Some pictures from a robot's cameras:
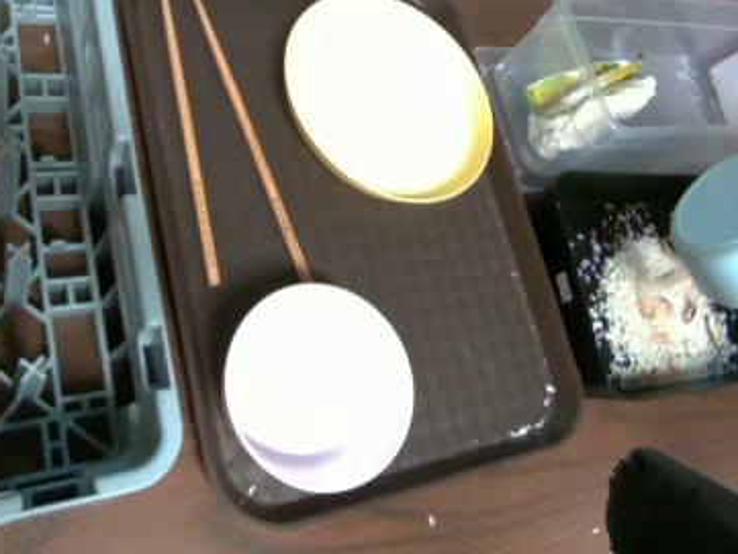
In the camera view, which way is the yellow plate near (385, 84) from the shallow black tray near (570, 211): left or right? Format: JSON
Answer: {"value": "left"}
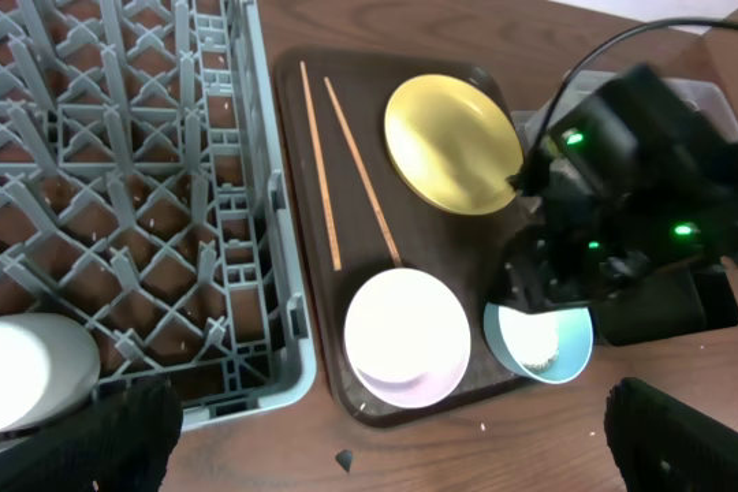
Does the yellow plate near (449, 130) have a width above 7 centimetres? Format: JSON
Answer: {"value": true}
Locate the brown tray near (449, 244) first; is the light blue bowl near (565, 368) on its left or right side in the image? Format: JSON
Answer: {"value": "right"}
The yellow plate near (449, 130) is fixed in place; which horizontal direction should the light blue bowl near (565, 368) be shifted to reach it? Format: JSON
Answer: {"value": "left"}
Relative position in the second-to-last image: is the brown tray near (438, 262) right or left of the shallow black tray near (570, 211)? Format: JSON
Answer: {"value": "left"}
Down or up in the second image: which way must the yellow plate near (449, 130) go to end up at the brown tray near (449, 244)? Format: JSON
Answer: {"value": "down"}
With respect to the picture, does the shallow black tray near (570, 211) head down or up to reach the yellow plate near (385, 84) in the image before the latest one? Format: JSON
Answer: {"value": "up"}
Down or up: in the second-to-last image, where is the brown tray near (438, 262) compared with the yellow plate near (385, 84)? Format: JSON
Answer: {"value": "down"}
